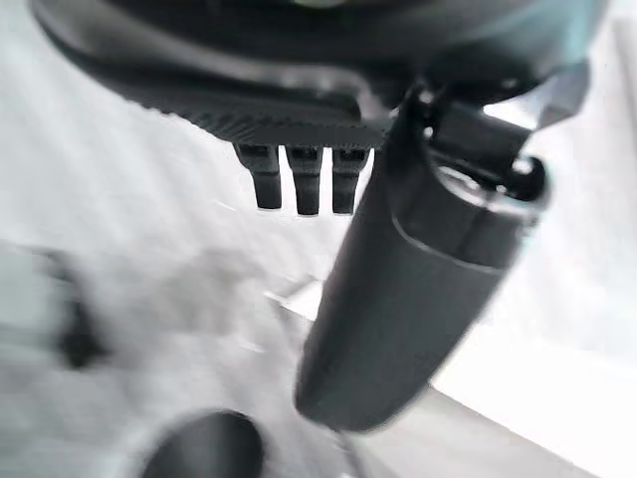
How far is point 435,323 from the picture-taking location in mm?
73

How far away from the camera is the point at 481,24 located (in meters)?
0.043

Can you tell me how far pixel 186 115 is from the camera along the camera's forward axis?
6.4 cm

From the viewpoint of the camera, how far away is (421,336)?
0.251 feet

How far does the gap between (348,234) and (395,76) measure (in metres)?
0.037

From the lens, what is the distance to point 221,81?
2.09 inches

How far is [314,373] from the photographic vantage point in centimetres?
10.1

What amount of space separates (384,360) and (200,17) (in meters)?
0.084

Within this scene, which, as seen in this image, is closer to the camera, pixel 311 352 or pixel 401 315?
pixel 401 315

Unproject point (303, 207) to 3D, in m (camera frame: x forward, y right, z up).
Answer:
(0.150, -0.015, 0.021)

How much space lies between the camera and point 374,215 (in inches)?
2.61

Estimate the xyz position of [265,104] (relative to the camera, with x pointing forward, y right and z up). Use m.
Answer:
(0.058, -0.013, 0.028)

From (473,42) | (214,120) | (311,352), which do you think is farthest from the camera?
(311,352)

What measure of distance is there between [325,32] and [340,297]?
2.30 inches

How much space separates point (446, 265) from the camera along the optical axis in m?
0.063

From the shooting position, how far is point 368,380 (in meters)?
0.091

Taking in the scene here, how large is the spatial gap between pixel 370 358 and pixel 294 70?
0.071 m

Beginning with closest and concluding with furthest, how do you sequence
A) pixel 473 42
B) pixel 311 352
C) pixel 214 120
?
pixel 473 42 < pixel 214 120 < pixel 311 352

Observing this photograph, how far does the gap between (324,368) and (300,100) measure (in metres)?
0.077

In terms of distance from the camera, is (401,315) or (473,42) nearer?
(473,42)

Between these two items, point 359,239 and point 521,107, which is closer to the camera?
point 521,107

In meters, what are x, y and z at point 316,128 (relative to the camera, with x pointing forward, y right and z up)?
(0.070, -0.004, 0.028)
